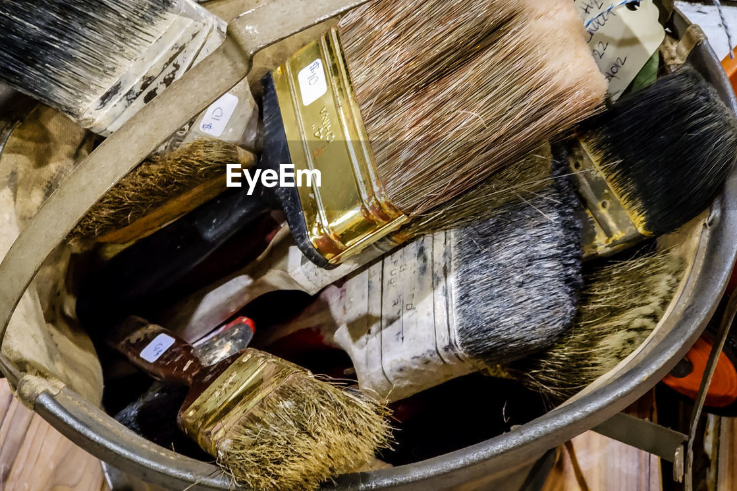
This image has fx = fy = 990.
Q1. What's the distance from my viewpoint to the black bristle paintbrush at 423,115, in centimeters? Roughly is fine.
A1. Close to 45 cm.

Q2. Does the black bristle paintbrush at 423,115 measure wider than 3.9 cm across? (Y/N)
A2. Y

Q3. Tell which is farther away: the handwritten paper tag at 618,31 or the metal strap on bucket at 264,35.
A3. the handwritten paper tag

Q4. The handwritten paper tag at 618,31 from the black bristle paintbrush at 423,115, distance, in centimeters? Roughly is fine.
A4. ~12 cm

